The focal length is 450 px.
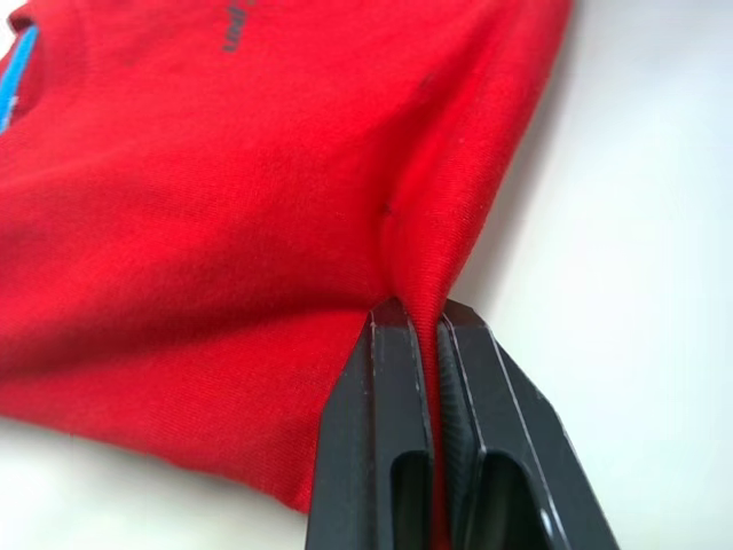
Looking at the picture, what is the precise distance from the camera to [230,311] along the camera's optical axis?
0.097 metres

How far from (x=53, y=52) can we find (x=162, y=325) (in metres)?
0.126

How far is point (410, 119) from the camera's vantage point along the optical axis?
0.109 meters

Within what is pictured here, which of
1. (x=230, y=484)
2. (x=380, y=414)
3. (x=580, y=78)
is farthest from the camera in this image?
(x=580, y=78)

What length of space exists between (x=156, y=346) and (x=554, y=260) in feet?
0.300

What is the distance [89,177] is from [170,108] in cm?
3.3

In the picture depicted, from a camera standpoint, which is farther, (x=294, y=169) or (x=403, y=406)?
(x=294, y=169)

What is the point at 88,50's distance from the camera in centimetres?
15.6

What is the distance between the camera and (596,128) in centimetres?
11.9

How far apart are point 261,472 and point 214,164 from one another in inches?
2.75

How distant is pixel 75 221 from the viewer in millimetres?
110

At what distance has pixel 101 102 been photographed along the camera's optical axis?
0.146 meters

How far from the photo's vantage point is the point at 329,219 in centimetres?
10.1

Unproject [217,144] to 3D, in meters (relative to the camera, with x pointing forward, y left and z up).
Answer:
(0.111, 0.037, 0.032)

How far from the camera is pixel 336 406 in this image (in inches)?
2.49

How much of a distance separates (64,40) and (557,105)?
168 millimetres

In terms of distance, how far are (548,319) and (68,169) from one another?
0.130m

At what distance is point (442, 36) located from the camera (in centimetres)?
12.6

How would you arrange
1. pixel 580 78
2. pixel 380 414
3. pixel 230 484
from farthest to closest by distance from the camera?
pixel 580 78 → pixel 230 484 → pixel 380 414

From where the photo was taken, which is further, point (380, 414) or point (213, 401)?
point (213, 401)

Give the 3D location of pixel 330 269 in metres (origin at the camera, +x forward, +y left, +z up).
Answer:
(0.097, 0.007, 0.001)

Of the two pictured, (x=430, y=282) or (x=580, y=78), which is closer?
(x=430, y=282)

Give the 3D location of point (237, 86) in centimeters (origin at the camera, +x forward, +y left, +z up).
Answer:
(13.2, 3.8, 5.6)
